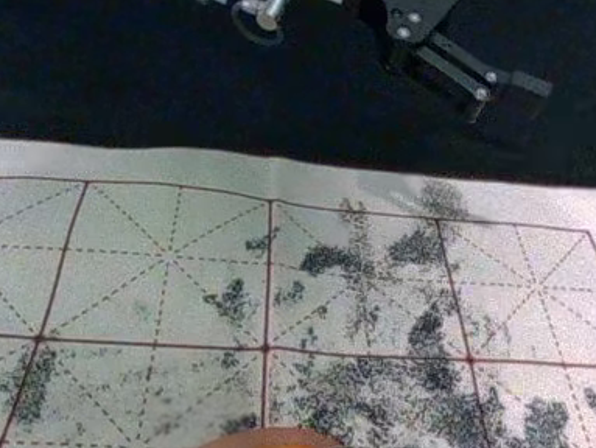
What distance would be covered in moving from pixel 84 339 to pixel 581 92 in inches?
16.61

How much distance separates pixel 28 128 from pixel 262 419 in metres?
0.230

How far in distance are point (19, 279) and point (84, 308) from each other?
0.036 metres

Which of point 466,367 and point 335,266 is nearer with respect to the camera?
point 466,367

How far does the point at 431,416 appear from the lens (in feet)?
0.864

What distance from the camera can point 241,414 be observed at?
0.840ft

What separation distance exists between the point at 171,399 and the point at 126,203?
0.122m

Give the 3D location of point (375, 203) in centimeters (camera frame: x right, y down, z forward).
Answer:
(4.6, -1.2, 36.2)

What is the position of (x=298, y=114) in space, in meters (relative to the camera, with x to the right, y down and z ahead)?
(0.001, -0.072, 0.415)

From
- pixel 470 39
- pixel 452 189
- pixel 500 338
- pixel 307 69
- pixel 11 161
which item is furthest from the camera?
pixel 470 39

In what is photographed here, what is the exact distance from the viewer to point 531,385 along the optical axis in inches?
11.02

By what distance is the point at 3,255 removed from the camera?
0.302m

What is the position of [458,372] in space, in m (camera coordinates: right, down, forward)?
(0.076, 0.070, 0.281)

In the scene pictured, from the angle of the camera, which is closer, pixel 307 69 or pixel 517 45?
pixel 307 69

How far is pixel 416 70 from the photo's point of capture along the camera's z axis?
0.892 feet

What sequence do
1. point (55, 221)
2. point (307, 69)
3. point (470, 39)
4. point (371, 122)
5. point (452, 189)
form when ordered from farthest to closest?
point (470, 39) > point (307, 69) > point (371, 122) > point (452, 189) > point (55, 221)

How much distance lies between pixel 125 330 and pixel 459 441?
0.156 meters

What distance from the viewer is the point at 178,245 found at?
1.044 ft

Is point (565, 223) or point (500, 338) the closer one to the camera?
point (500, 338)

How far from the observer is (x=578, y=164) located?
0.417m

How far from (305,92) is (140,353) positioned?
234 mm

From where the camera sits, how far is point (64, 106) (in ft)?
1.286

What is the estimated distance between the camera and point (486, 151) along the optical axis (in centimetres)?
41.4
